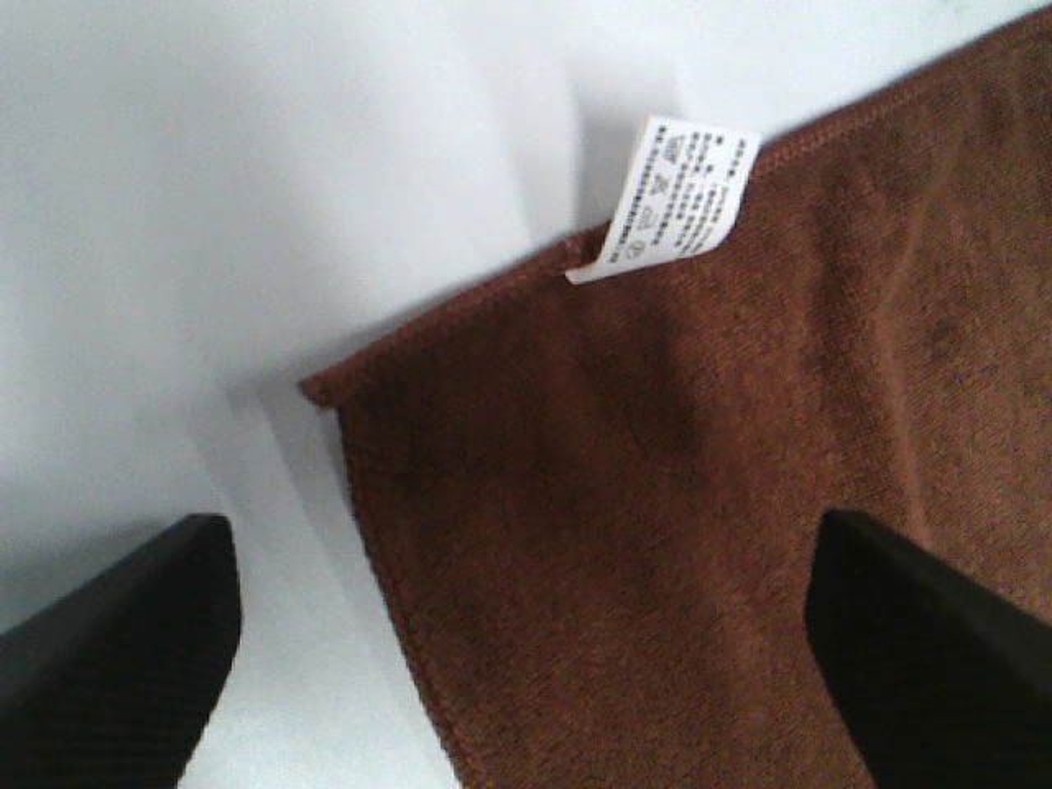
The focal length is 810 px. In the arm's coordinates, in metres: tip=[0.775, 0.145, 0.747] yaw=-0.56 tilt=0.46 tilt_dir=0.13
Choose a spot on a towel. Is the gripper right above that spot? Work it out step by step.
Towel: at (658, 495)
Where the gripper would land: (477, 534)
Error right in the picture ≈ 0.036 m
Error up in the picture ≈ 0.004 m
Picture right, in the arm's axes = (cos(yaw), sin(yaw)) = (cos(-0.56), sin(-0.56)) = (0.847, -0.531)
Picture up, in the arm's axes = (-sin(yaw), cos(yaw)) = (0.531, 0.847)
Move = error right * picture right + error up * picture up = 0.036 * (0.847, -0.531) + 0.004 * (0.531, 0.847) = (0.033, -0.016) m
Goal = tip + move = (0.775, 0.145) + (0.033, -0.016) = (0.808, 0.129) m
Length of the move = sqrt(0.033^2 + (-0.016)^2) = 0.037 m
Lined up (within 0.02 m)? 0.037 >= 0.02, so no
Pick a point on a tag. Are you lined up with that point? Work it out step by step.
Tag: at (674, 198)
Where the gripper would land: (477, 534)
Error right in the picture ≈ 0.035 m
Error up in the picture ≈ 0.059 m
Picture right, in the arm's axes = (cos(yaw), sin(yaw)) = (cos(-0.56), sin(-0.56)) = (0.847, -0.531)
Picture up, in the arm's axes = (-sin(yaw), cos(yaw)) = (0.531, 0.847)
Move = error right * picture right + error up * picture up = 0.035 * (0.847, -0.531) + 0.059 * (0.531, 0.847) = (0.061, 0.031) m
Goal = tip + move = (0.775, 0.145) + (0.061, 0.031) = (0.836, 0.176) m
Length of the move = sqrt(0.061^2 + 0.031^2) = 0.068 m
Lined up (within 0.02 m)? 0.068 >= 0.02, so no
